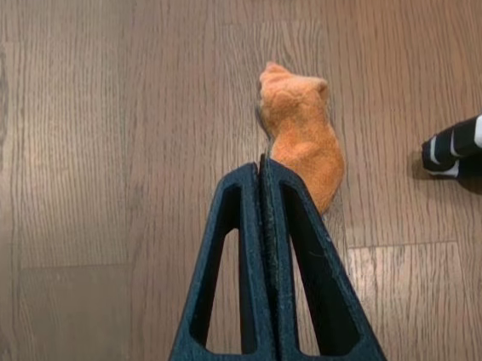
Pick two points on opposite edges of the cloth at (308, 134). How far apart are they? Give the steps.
Real span ~ 7.0 cm
Endpoints: (272, 143), (333, 129)
Span in pixels = sqrt((333 - 272)**2 + (143 - 129)**2) = 63 px
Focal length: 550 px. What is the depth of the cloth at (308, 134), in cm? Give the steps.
Distance = focal length * real span / span in pixels = 550 * 7.0 / 63 = 61.1 cm
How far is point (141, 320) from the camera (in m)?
0.62
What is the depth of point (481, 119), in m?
0.54
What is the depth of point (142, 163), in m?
0.66
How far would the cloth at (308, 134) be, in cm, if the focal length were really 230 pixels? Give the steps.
Distance = focal length * real span / span in pixels = 230 * 7.0 / 63 = 25.6 cm
